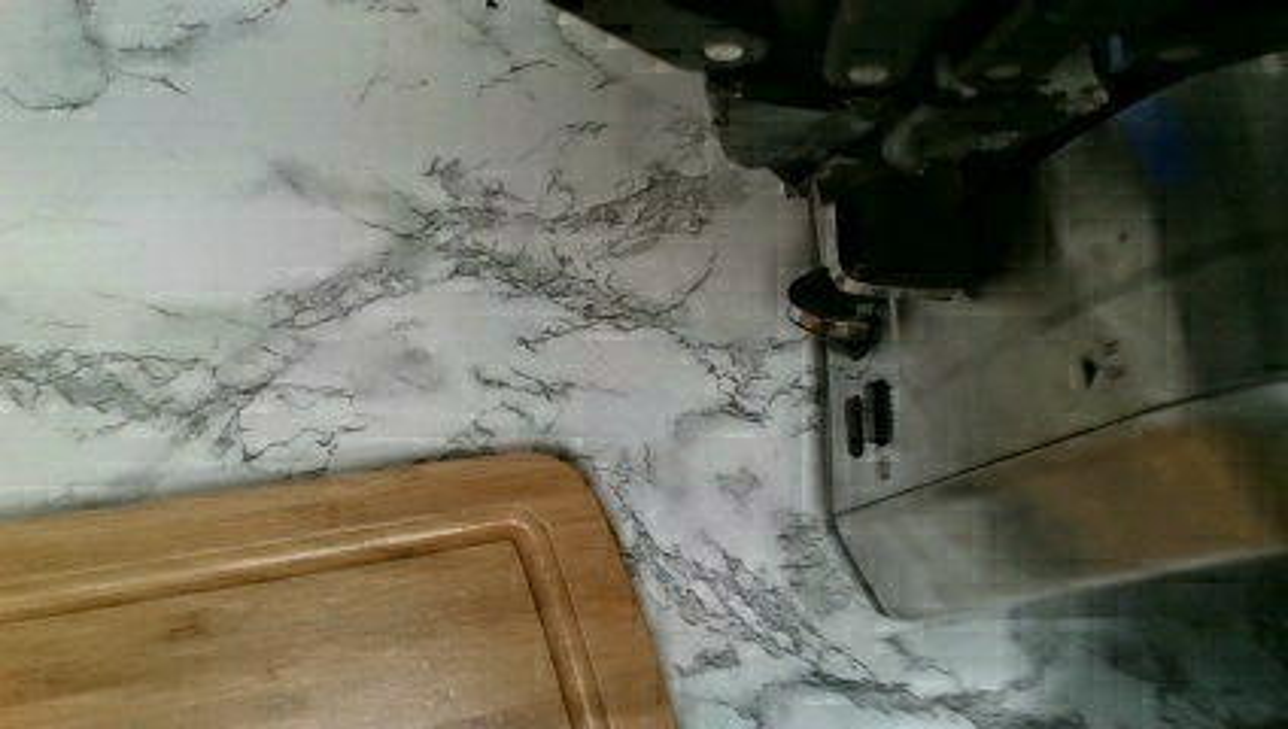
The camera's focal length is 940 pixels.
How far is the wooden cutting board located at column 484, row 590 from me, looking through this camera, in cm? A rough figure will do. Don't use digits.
twenty-five centimetres
